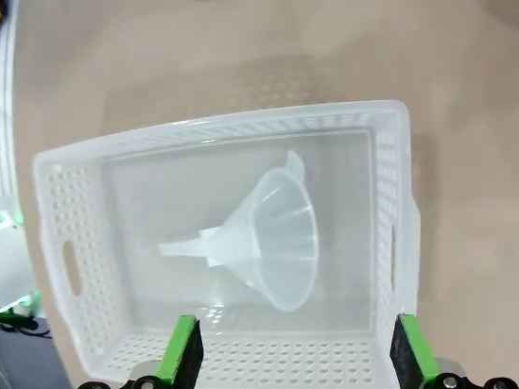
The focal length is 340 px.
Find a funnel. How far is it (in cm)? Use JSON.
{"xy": [267, 243], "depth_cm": 30.0}
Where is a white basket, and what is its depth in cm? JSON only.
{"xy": [325, 349], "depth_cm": 29.8}
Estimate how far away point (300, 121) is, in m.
0.219
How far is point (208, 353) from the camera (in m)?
0.305
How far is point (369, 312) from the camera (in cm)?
30.6
